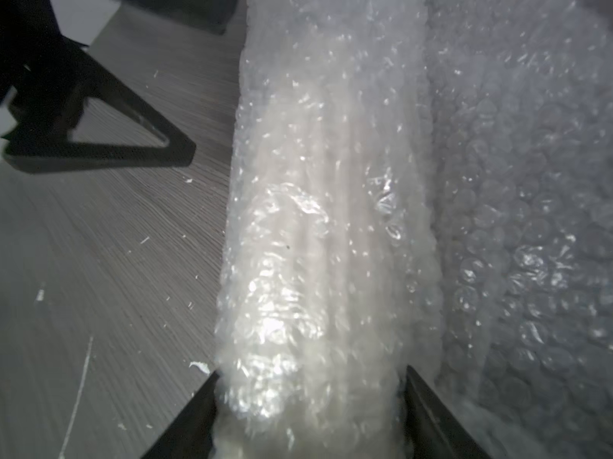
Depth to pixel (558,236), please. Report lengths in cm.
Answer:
That's 10.3 cm.
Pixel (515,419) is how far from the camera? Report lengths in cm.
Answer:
It's about 9.1 cm away.
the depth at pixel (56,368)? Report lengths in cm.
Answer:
20.2 cm from the camera.
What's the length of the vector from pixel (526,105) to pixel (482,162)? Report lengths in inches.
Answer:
Approximately 1.4 in.
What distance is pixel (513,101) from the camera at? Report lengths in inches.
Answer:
Around 5.0 in.
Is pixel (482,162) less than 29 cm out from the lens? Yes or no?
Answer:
Yes.
